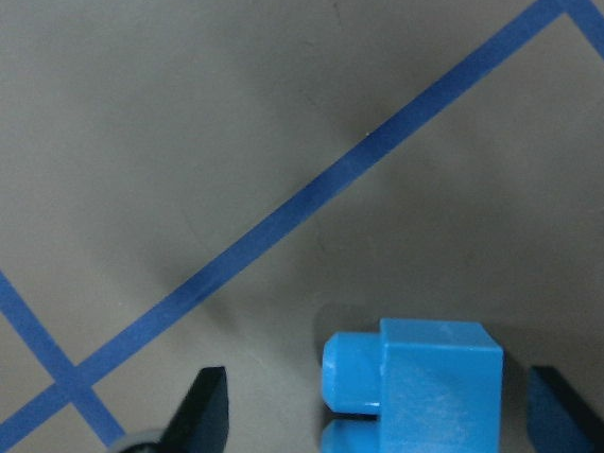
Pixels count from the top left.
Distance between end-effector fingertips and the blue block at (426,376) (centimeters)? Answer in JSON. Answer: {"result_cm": 1.5}
